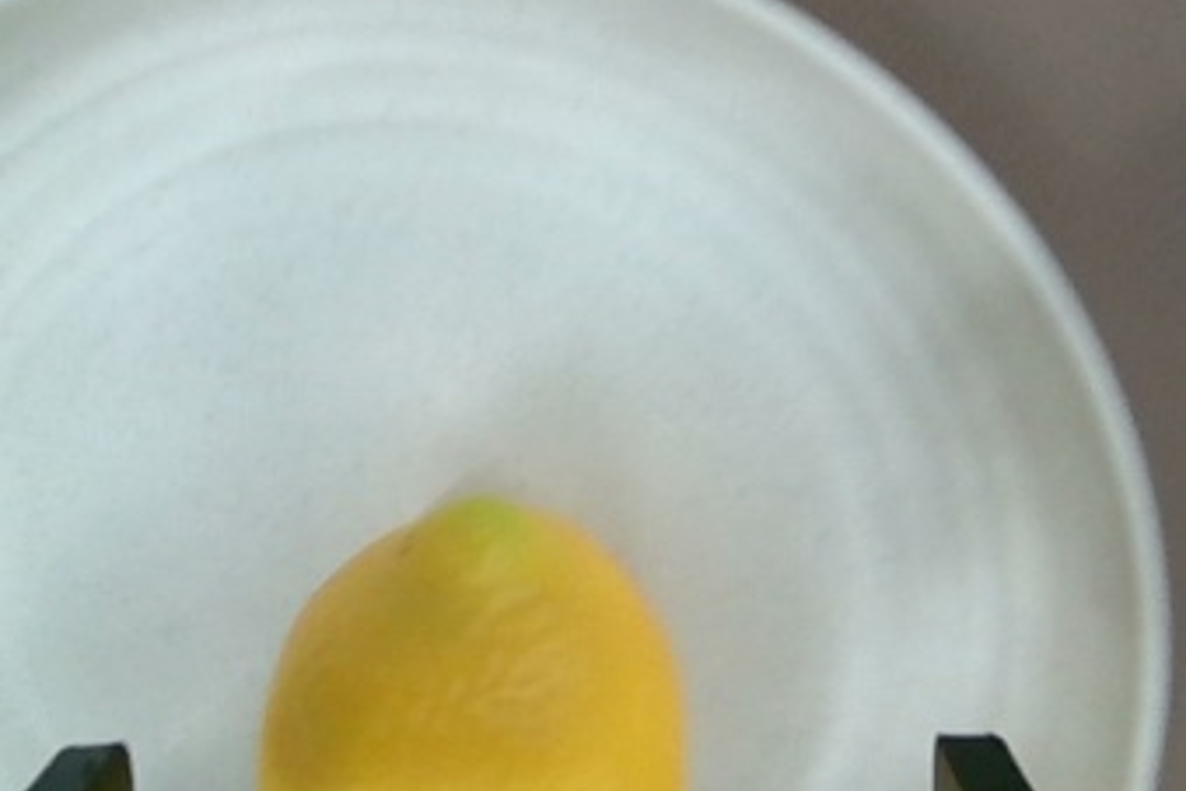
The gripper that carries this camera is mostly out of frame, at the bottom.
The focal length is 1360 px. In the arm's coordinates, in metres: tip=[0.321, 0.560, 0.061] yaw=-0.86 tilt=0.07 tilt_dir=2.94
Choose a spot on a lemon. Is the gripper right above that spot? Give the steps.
Lemon: pixel (470, 754)
Going straight down, the gripper lands at: (552, 682)
Error right in the picture ≈ -0.011 m
Error up in the picture ≈ -0.008 m
Picture right, in the arm's axes = (cos(yaw), sin(yaw)) = (cos(-0.86), sin(-0.86)) = (0.652, -0.758)
Picture up, in the arm's axes = (-sin(yaw), cos(yaw)) = (0.758, 0.652)
Move = error right * picture right + error up * picture up = -0.011 * (0.652, -0.758) + (-0.008) * (0.758, 0.652) = (-0.013, 0.003) m
Target = tip + move = (0.321, 0.560) + (-0.013, 0.003) = (0.308, 0.563) m
Length of the move = sqrt((-0.013)^2 + 0.003^2) = 0.013 m
Lined up (within 0.02 m)? 0.013 < 0.02, so yes
